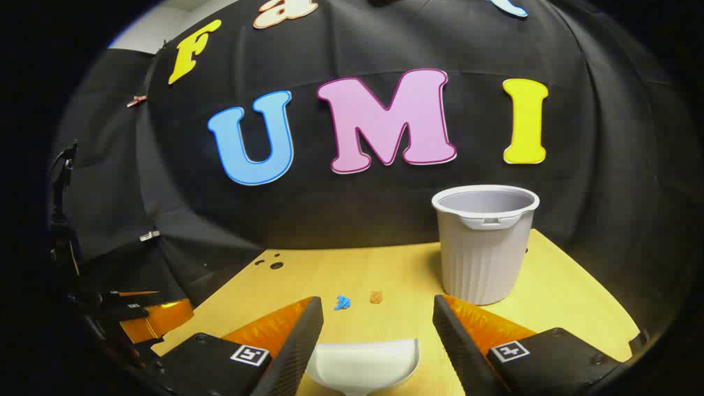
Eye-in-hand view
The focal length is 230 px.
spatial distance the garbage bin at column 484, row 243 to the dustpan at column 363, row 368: 0.34 m
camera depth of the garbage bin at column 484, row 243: 0.34 m
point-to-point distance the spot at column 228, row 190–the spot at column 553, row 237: 1.31 m
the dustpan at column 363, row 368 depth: 0.28 m
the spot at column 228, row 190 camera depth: 0.73 m
